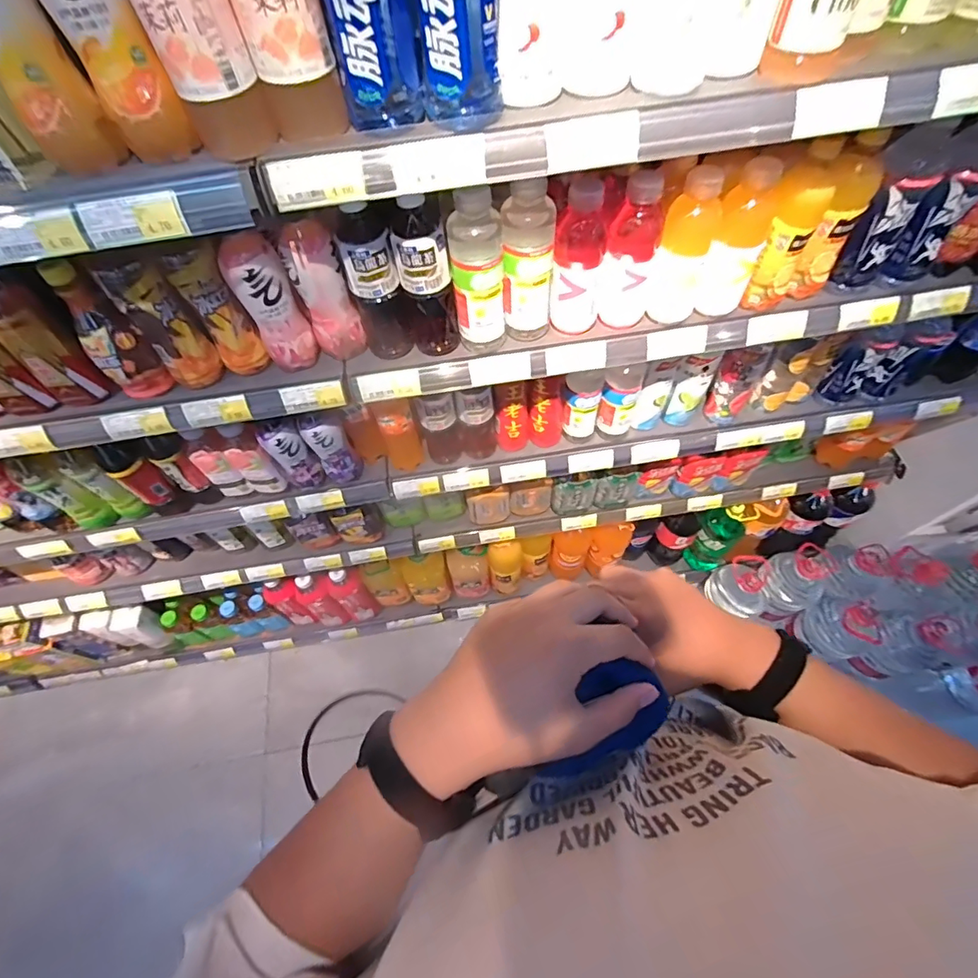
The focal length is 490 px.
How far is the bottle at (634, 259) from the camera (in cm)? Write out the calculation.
Edges: (648, 168), (614, 329)
Physical span ≈ 20.8 cm
Span in the image = √((648 - 614)² + (329 - 168)²) = 165 px
Distance = focal length × physical span / span in the image = 490 × 20.8 / 165 = 61.8 cm
